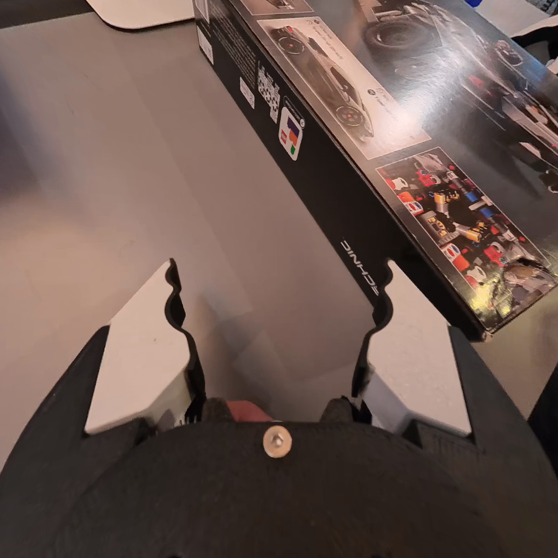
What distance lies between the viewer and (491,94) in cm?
19.6

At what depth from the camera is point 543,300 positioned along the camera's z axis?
21.4cm

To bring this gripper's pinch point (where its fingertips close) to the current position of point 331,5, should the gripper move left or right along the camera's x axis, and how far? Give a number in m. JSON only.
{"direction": "right", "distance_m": 0.047}

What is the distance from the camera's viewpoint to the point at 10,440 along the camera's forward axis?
128 millimetres

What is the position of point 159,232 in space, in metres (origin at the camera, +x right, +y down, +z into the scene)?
(-0.094, -0.037, 0.184)

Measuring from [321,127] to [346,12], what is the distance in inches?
6.09

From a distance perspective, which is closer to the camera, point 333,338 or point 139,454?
point 139,454

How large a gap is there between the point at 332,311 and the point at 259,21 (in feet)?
0.77

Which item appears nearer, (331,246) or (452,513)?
(452,513)

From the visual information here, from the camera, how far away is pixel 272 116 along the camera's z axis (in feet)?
0.64

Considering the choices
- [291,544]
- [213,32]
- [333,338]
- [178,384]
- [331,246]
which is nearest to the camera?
[291,544]

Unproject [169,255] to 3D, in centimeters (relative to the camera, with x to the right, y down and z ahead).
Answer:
(-8.3, -1.8, 17.9)

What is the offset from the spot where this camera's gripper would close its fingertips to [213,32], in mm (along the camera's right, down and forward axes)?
(-64, -224, 76)

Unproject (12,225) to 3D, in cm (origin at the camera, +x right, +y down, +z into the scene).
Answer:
(-19.2, -3.9, 16.9)

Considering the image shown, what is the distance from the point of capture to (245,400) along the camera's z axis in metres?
0.15

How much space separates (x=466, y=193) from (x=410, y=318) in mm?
118

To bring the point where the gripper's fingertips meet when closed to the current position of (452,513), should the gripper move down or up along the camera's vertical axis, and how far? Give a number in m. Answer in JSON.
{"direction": "down", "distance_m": 0.056}

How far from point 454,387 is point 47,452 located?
9.9cm

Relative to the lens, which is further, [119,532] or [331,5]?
[331,5]

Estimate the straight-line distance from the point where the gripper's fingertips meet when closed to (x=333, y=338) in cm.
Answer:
7.6

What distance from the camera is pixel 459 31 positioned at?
22.8cm

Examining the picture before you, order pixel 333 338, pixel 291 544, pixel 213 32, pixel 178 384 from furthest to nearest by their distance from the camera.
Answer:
pixel 213 32, pixel 333 338, pixel 178 384, pixel 291 544

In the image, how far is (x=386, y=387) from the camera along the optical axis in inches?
2.48

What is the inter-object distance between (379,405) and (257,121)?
25.1 centimetres

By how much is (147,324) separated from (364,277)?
150 millimetres

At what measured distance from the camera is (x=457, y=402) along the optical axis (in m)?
0.06

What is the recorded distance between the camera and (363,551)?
0.120 feet
